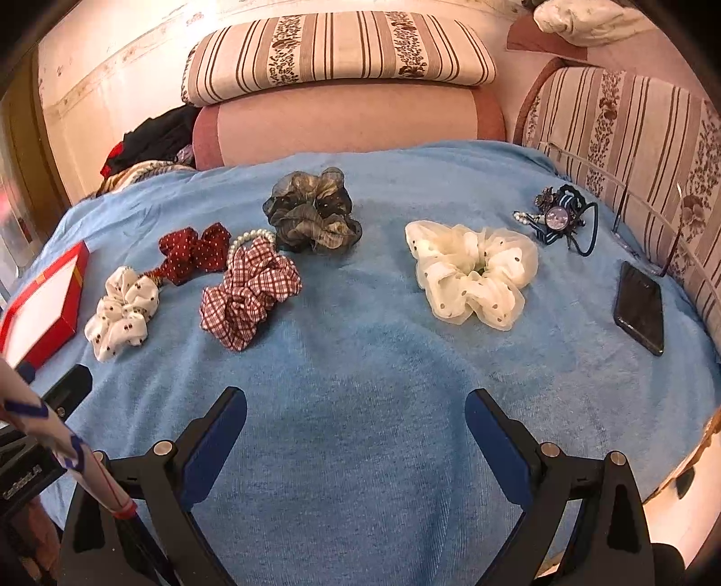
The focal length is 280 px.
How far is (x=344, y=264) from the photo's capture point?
0.26 m

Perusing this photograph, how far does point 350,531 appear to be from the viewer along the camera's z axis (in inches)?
4.38

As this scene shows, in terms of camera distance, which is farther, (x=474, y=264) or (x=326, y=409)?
(x=474, y=264)

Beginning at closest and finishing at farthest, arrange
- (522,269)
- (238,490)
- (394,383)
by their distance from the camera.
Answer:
1. (238,490)
2. (394,383)
3. (522,269)

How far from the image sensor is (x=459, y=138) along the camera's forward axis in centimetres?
53.4

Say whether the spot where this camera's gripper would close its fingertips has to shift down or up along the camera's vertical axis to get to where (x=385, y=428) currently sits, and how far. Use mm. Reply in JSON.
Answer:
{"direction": "down", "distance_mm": 31}

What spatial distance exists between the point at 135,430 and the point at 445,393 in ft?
0.72

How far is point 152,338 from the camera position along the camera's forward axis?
200 millimetres

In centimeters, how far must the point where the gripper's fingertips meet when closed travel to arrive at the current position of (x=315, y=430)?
4.6

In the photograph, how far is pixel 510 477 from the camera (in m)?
0.07

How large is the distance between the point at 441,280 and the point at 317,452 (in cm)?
14.6

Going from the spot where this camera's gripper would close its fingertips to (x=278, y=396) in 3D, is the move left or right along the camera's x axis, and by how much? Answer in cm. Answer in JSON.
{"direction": "left", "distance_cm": 5.0}

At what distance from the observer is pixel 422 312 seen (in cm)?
21.1

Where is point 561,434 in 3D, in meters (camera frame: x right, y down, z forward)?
(0.128, 0.076, 0.124)

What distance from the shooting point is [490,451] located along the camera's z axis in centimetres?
8.0

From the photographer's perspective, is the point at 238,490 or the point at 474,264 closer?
the point at 238,490

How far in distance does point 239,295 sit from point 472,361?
168 millimetres

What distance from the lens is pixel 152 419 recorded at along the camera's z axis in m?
0.15

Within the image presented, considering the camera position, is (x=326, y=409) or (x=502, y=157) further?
(x=502, y=157)

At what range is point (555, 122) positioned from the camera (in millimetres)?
391

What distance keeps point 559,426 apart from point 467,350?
85 millimetres

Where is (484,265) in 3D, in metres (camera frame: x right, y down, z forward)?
(0.110, -0.039, 0.216)

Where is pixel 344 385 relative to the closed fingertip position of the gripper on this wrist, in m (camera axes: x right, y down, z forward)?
(-0.008, 0.010, 0.039)

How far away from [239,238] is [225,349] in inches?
6.28

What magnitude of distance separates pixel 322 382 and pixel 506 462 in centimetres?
12.4

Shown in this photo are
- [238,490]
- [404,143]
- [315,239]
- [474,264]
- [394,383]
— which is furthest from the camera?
[404,143]

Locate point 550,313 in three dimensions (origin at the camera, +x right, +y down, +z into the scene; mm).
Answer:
(162, 2, 189)
